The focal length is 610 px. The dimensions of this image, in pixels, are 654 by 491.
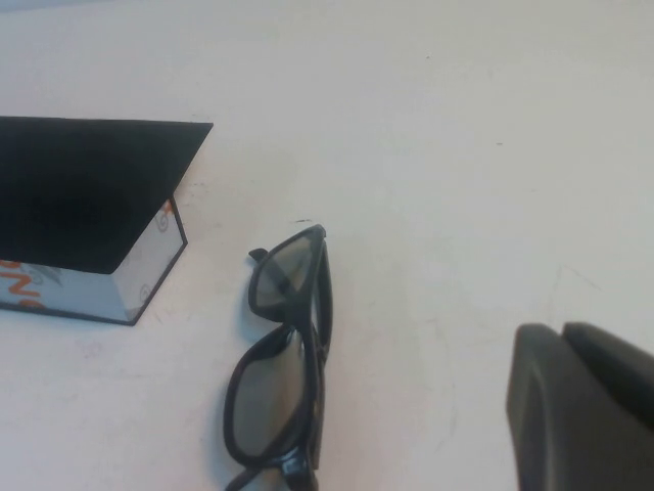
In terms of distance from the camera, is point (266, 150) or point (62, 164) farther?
point (266, 150)

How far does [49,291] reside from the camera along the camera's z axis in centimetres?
31.6

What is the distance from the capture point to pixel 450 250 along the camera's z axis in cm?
33.7

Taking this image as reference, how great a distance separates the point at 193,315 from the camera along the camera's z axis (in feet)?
1.049

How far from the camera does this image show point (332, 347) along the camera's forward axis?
293mm

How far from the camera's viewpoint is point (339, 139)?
0.438 metres

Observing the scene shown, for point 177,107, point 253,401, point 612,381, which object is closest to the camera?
point 612,381

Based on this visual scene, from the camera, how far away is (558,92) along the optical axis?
1.496 feet

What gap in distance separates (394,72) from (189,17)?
26.2cm

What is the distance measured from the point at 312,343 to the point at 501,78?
1.013 ft

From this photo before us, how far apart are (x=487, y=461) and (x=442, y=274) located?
10.8 cm

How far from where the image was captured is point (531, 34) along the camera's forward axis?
0.537 m

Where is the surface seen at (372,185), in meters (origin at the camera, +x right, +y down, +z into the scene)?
(0.035, -0.043, 0.391)

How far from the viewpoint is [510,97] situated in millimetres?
458

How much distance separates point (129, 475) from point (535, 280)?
0.212 m

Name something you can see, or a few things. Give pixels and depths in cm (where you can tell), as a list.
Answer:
- glasses (281, 358)
- case (86, 188): 34.3 cm

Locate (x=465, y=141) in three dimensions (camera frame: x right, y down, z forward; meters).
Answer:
(0.100, -0.075, 0.419)

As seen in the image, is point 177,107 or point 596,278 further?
point 177,107
